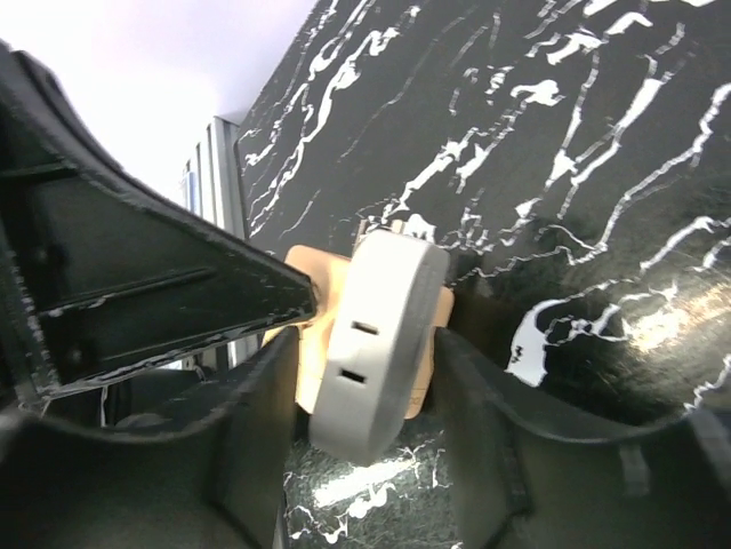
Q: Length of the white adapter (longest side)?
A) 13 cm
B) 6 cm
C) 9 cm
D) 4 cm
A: B
